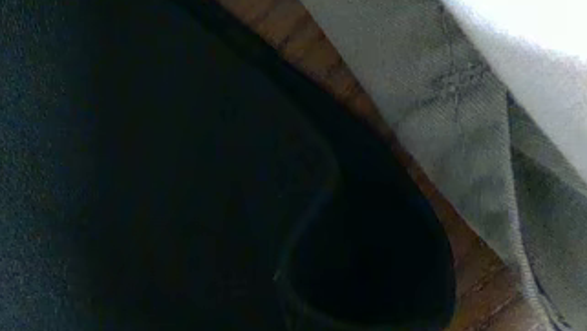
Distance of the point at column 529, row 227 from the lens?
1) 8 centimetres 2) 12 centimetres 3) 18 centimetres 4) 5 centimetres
1
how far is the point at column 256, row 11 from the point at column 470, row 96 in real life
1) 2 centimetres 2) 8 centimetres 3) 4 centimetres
3
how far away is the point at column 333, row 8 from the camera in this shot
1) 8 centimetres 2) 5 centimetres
1
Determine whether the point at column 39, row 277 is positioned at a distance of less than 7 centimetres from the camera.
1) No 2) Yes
1
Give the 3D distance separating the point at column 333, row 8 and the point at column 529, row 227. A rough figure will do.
4 centimetres
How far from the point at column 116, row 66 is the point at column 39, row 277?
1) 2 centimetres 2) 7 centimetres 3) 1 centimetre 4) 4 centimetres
4
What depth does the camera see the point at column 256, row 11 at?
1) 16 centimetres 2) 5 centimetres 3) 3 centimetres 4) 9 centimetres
4
